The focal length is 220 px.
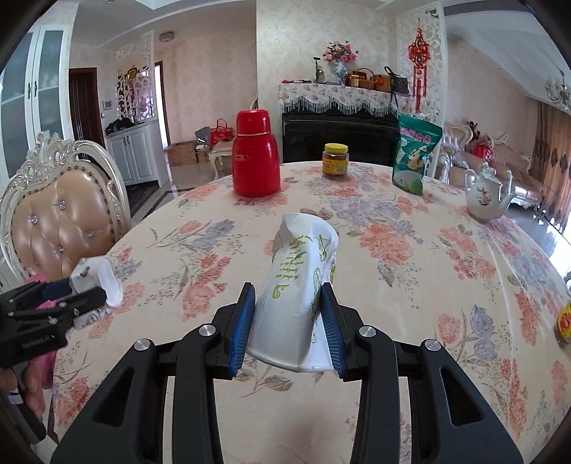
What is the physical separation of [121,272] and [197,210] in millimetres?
259

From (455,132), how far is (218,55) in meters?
4.047

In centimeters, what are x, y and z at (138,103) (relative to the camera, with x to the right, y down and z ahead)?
(-219.6, -195.6, 225.7)

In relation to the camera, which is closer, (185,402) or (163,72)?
(185,402)

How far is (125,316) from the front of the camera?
0.270 m

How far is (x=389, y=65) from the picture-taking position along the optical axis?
6.333 ft

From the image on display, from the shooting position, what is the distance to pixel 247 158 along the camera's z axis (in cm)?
54.2

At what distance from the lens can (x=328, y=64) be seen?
1962 mm

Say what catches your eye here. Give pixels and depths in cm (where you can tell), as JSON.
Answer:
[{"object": "padded chair", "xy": [61, 218]}, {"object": "yellow-lidded jar", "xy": [335, 161], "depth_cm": 67.2}, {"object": "red thermos", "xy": [255, 157], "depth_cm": 54.2}, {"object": "green snack bag", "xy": [414, 157], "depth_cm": 57.4}, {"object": "white teapot", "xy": [487, 195]}]

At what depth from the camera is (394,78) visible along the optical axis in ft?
6.074

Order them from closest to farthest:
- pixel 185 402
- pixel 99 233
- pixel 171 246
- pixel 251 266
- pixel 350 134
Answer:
pixel 185 402
pixel 251 266
pixel 171 246
pixel 99 233
pixel 350 134

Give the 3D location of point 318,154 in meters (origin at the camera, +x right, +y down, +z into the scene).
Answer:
(0.342, -0.873, 2.241)

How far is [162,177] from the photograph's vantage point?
9.537ft

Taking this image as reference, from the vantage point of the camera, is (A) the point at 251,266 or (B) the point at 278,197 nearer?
(A) the point at 251,266

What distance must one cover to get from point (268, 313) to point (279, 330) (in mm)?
10

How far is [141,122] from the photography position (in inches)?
93.06

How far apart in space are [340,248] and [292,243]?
0.312 metres

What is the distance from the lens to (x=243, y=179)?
574 millimetres
